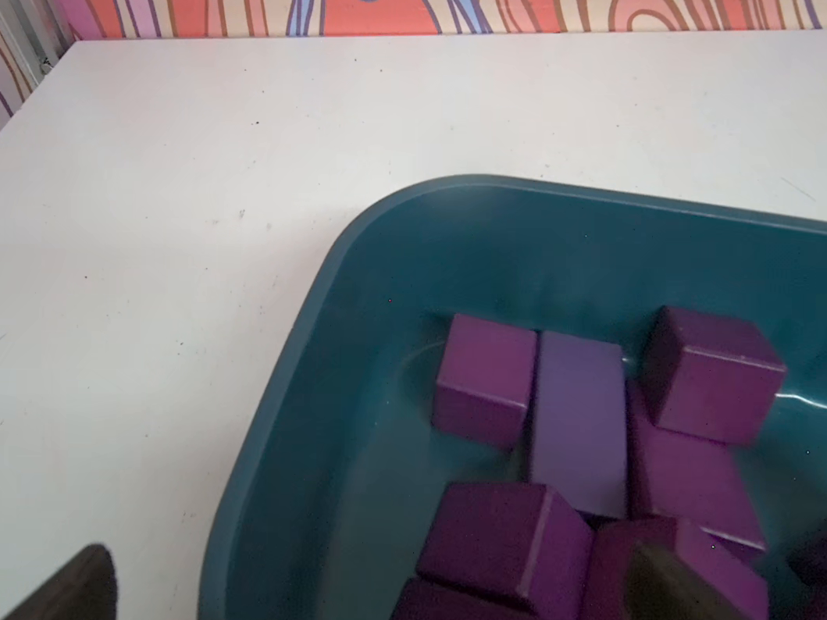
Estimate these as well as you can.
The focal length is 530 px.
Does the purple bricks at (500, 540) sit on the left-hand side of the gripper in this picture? No
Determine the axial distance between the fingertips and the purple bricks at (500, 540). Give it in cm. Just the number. 3.6
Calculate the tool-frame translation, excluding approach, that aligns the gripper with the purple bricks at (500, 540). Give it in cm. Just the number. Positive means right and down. (3.6, 3.7)
